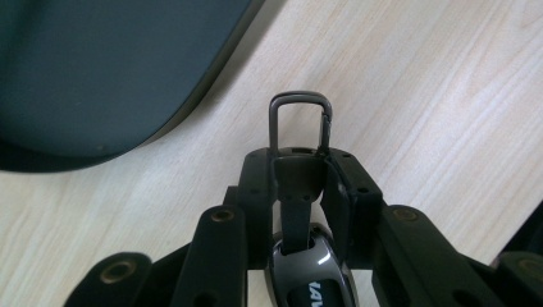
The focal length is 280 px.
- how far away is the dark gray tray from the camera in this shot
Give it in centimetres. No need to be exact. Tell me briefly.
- It's about 13 cm away.
